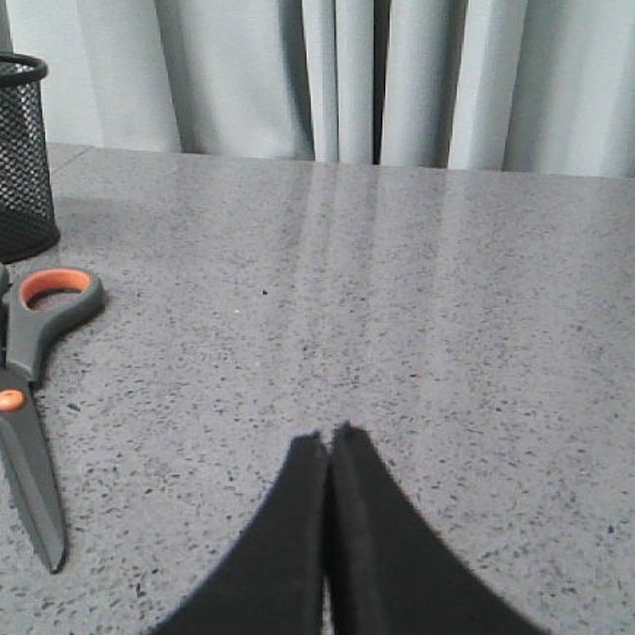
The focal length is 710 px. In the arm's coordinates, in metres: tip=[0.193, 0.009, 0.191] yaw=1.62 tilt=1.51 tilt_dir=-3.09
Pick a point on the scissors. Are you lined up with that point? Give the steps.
Scissors: at (0, 356)
Going straight down, the gripper lands: below the picture
Offset right in the picture ≈ -0.130 m
Offset up in the picture ≈ 0.156 m
Picture right, in the arm's axes = (cos(yaw), sin(yaw)) = (cos(1.62), sin(1.62)) = (-0.049, 0.999)
Picture up, in the arm's axes = (-sin(yaw), cos(yaw)) = (-0.999, -0.049)
Move = offset right × picture right + offset up × picture up = -0.130 × (-0.049, 0.999) + 0.156 × (-0.999, -0.049) = (-0.149, -0.138) m
Target = tip + move = (0.193, 0.009) + (-0.149, -0.138) = (0.044, -0.129) m
Length of the move = √((-0.149)² + (-0.138)²) = 0.203 m
Lined up (within 0.02 m)? 0.203 ≥ 0.02, so no
